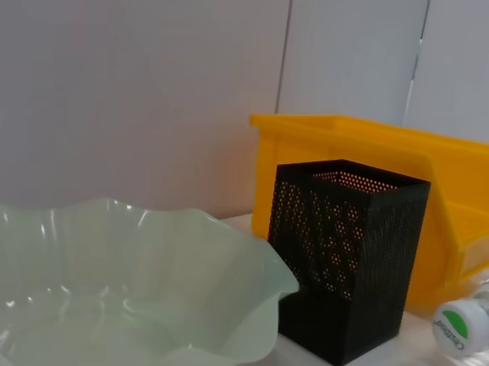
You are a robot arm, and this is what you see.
The distance separating the fruit plate at (128, 296) and the trash can at (457, 187) is roughly thirty-one centimetres.
The pen holder lies at roughly twenty-nine centimetres from the camera.
To fit around the pen holder, the fingers should spread nine centimetres.
In real life, the pen holder is about thirteen centimetres long.
Of the trash can and the fruit plate, the one farther from the camera is the trash can.
